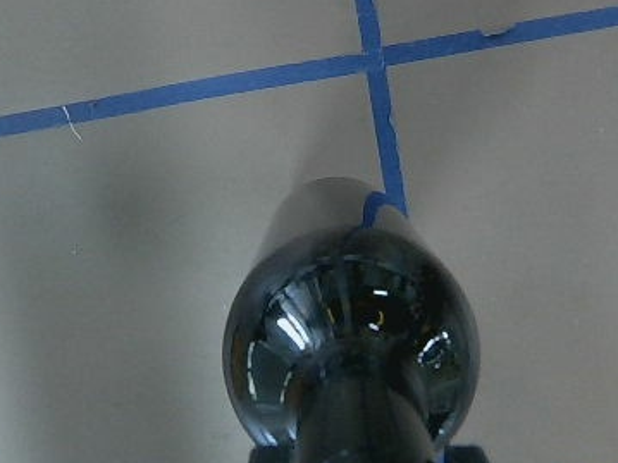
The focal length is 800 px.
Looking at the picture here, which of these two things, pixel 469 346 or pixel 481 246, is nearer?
pixel 469 346

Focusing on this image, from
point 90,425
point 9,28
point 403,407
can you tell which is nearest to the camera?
point 403,407

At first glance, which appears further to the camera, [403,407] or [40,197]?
[40,197]

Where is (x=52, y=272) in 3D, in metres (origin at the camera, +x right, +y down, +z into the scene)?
(-0.131, 0.021, 0.410)

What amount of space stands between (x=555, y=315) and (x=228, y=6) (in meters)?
0.23

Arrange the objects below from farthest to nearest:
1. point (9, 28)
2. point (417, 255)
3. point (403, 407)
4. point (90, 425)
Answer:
point (90, 425), point (9, 28), point (417, 255), point (403, 407)

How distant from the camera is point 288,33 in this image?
15.29 inches

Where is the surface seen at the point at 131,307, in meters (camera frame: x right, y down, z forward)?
(-0.091, 0.039, 0.413)

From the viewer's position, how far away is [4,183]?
0.40 m

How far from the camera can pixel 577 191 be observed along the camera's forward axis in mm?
403

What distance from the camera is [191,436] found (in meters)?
0.42

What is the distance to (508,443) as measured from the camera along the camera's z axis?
42.6 centimetres

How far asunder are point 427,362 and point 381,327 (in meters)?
0.02

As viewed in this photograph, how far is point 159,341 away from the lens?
0.42 m

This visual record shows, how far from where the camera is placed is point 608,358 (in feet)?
1.37

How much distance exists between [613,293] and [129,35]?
0.28 meters

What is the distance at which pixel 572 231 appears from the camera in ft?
1.33

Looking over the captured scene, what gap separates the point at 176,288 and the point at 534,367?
0.19 m

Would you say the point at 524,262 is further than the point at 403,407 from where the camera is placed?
Yes

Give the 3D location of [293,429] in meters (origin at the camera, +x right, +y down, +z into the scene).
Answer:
(-0.004, 0.048, 0.196)

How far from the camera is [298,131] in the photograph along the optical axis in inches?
15.62

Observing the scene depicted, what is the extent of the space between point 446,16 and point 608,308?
172mm

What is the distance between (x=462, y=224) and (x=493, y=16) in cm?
10.5
